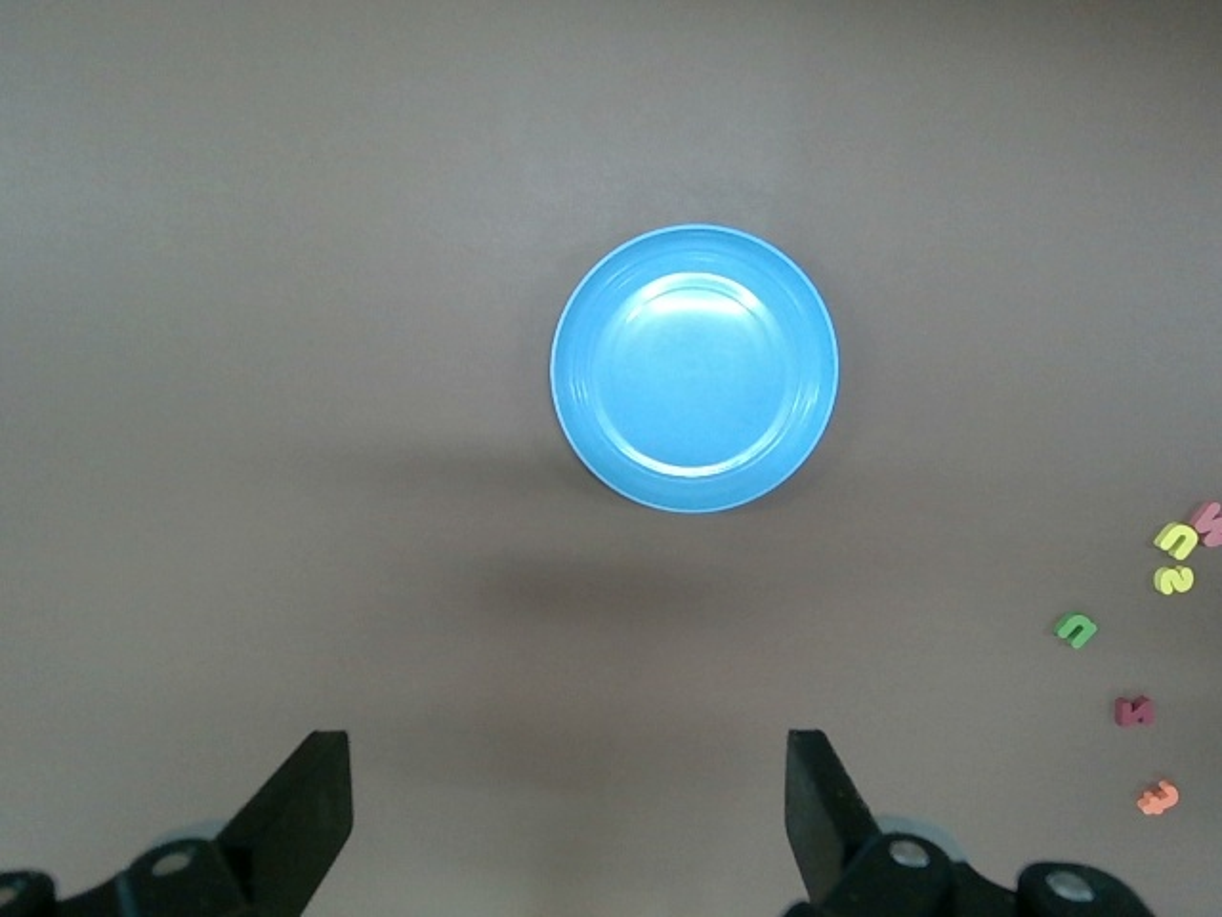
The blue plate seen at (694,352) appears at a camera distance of 20.7 inches.
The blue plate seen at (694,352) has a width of 7.7 inches.
